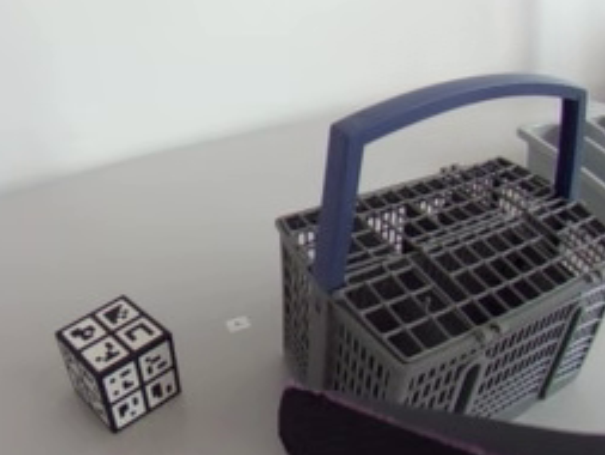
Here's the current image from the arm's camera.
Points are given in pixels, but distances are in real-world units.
distance from the spot at x=27, y=322 to the spot at x=10, y=267?
4.1 inches
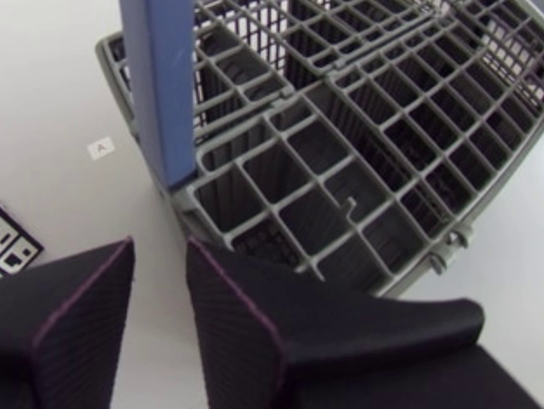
distance from the spot at x=26, y=14 to the spot at x=235, y=270?
16.6 inches
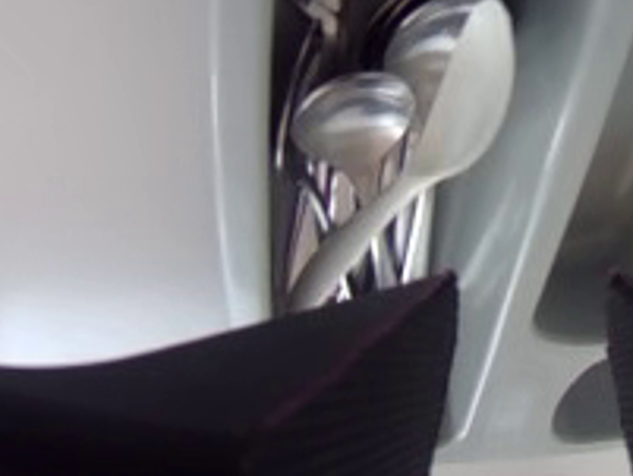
distance from the spot at x=599, y=36 to the spot at x=521, y=433?
5.7 inches
